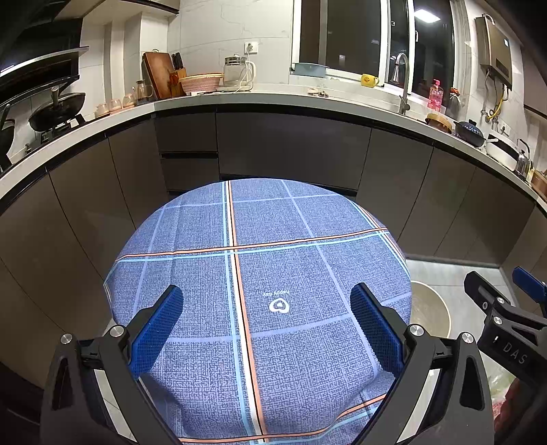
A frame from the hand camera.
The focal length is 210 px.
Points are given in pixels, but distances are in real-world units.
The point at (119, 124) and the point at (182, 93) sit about 63 cm from each other.
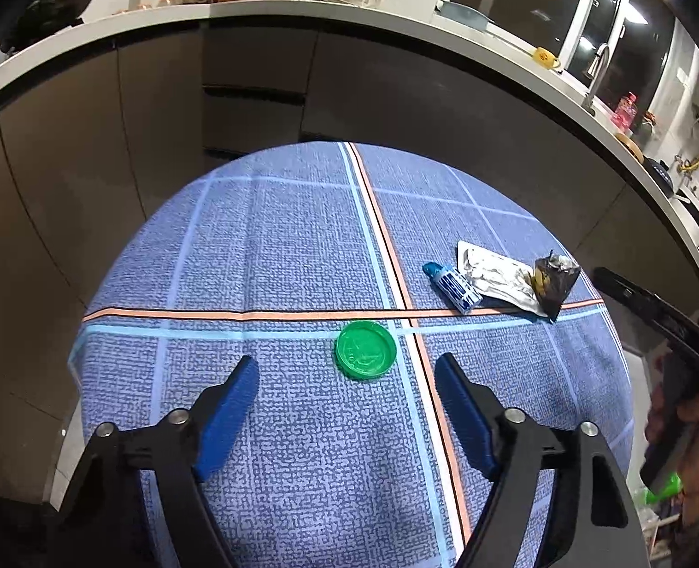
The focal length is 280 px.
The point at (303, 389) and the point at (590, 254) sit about 112 cm from each other.
